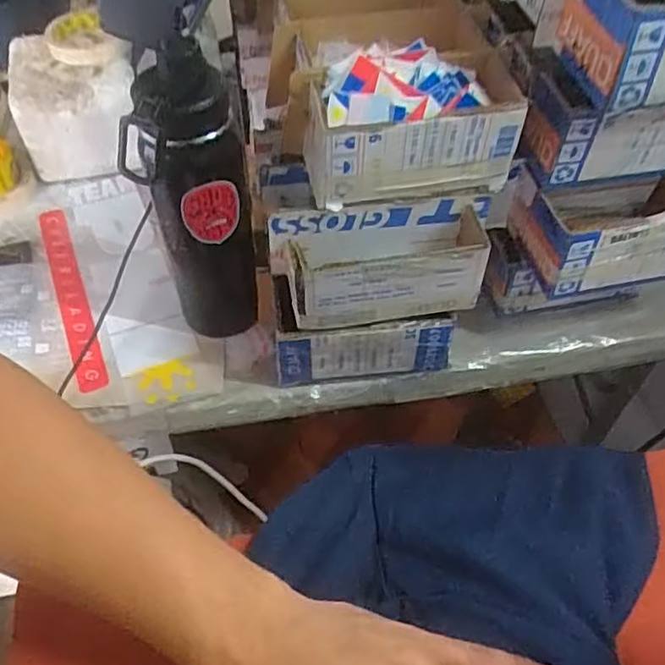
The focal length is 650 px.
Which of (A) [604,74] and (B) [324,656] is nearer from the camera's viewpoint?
(B) [324,656]

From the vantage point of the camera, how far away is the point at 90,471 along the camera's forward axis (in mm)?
301

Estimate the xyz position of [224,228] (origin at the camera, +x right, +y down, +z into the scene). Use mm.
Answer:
(-88, -85, 525)

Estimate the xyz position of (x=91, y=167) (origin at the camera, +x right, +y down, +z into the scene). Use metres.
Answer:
(-0.286, -0.197, 0.769)

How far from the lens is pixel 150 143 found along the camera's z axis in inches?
18.46

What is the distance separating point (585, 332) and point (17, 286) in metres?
0.575

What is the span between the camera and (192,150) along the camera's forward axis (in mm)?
491

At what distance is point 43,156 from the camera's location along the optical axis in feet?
2.514

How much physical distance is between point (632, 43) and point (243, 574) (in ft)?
1.294

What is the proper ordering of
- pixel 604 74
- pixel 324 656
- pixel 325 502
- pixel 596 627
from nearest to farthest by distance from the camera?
pixel 324 656 < pixel 596 627 < pixel 325 502 < pixel 604 74

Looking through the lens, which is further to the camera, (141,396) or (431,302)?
(141,396)

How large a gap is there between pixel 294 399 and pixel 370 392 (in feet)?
0.238

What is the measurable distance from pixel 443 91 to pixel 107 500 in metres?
0.381

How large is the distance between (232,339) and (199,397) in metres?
0.073

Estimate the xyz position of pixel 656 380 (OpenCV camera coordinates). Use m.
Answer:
(0.408, 0.060, 0.812)

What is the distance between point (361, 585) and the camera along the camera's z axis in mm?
356

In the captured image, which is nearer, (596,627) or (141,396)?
(596,627)

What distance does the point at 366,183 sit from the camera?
19.24 inches

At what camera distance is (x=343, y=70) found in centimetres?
48.0

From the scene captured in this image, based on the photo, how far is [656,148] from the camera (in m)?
0.515

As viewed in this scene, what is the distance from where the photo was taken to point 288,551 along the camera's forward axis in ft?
1.223

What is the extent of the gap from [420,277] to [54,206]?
48.6 centimetres

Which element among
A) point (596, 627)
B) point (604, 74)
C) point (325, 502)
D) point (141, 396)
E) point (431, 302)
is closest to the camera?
point (596, 627)
